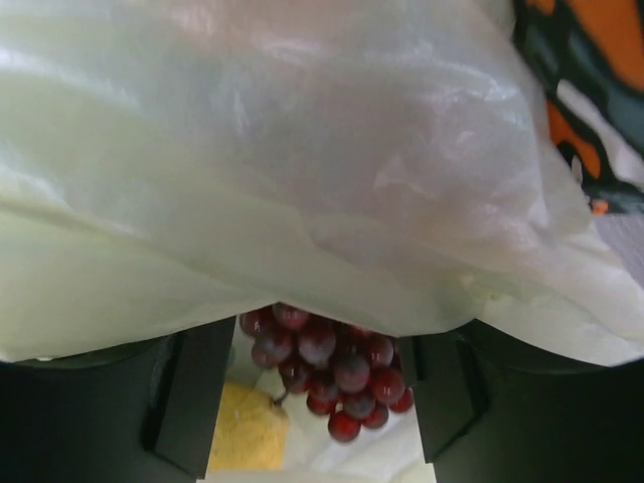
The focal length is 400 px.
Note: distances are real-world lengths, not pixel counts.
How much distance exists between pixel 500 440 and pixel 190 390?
0.238 feet

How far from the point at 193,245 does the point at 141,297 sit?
0.060 feet

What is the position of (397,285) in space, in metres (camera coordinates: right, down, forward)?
(0.021, 0.012, 0.109)

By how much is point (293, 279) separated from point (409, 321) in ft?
0.109

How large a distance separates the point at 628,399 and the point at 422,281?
68mm

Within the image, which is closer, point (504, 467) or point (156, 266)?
point (504, 467)

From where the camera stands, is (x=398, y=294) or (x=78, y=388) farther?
(x=398, y=294)

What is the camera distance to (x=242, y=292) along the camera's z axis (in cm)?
10.6

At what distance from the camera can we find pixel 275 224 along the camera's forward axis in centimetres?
11.0

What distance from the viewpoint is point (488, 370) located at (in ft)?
0.234

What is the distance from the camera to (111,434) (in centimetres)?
6.5

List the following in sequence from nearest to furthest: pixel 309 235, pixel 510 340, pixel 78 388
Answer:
pixel 78 388 < pixel 510 340 < pixel 309 235

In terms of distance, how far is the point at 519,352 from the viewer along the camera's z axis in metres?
0.079

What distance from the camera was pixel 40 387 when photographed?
0.048m

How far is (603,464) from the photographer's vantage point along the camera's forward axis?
0.155ft

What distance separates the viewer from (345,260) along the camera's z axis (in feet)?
0.362

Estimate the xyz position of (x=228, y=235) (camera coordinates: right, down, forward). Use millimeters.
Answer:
(-26, -1, 107)
